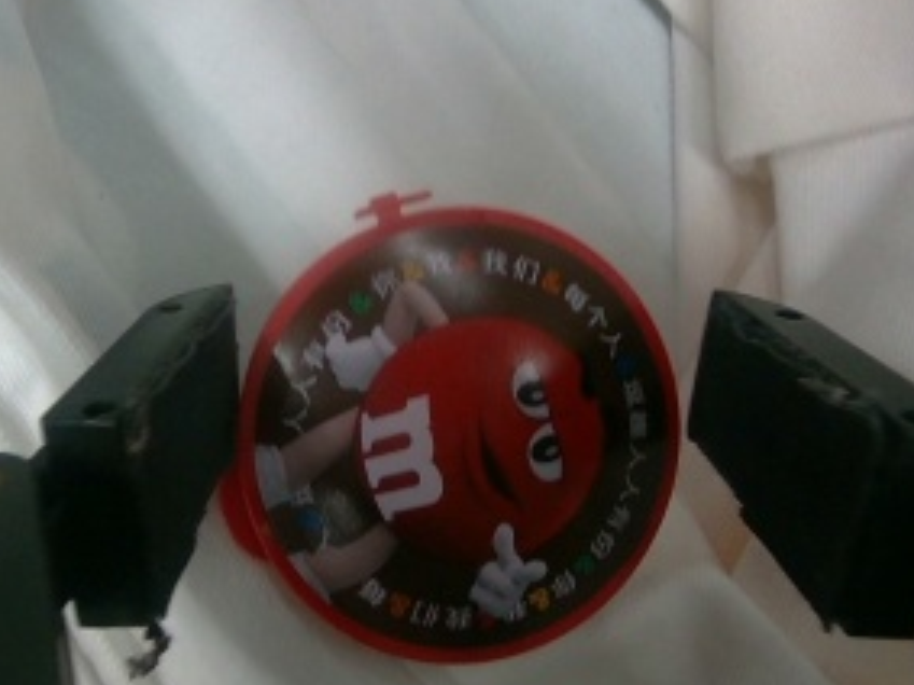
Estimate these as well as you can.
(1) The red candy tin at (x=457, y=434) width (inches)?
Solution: 2.5
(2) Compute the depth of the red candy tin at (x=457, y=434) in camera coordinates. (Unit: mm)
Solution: 96
